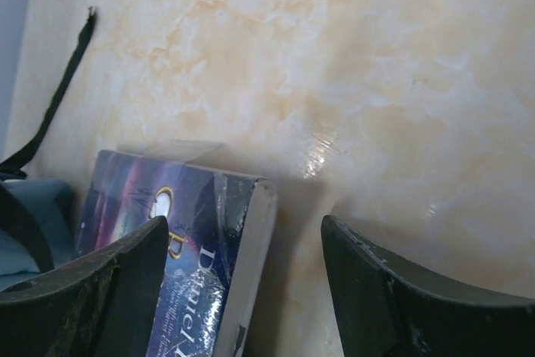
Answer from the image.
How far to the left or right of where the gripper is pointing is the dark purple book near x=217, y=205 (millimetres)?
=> 13 millimetres to the left.
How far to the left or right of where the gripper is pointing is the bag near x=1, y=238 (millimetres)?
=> 224 millimetres to the left.
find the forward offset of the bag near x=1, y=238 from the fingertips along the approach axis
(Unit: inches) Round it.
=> 3 inches.
